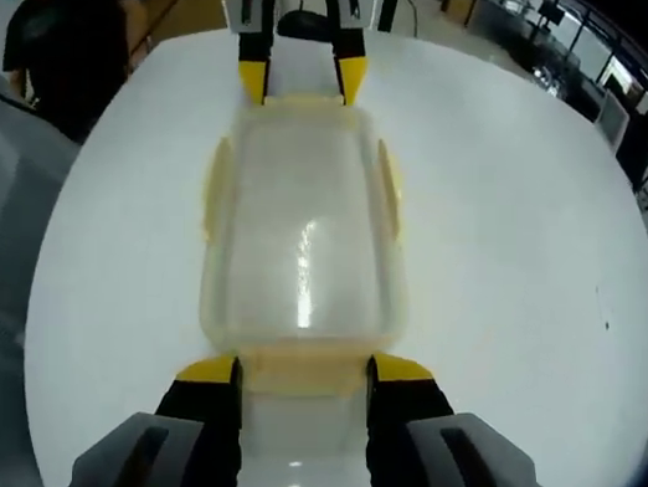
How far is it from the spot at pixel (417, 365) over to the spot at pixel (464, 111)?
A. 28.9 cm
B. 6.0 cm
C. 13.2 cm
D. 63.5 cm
A.

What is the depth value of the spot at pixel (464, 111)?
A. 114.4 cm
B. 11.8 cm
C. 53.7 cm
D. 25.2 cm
D.

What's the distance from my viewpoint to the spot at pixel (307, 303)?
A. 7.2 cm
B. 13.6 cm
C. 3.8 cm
B.

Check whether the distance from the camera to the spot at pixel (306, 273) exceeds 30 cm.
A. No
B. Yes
A.

